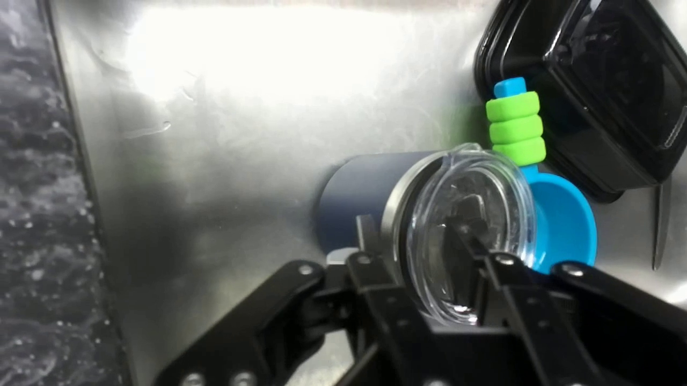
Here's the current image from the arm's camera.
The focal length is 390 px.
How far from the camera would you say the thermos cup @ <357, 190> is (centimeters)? around 22.3 centimeters
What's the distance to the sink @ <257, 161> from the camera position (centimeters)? around 25.3 centimeters
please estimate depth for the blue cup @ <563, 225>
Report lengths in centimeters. around 34.6 centimeters
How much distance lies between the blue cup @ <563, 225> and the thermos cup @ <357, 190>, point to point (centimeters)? around 22.5 centimeters
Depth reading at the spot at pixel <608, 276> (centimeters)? around 11.8 centimeters
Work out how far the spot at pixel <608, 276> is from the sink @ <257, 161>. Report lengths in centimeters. around 19.6 centimeters
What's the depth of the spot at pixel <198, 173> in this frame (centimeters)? around 24.0 centimeters
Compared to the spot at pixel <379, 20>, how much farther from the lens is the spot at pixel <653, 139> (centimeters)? around 6.1 centimeters
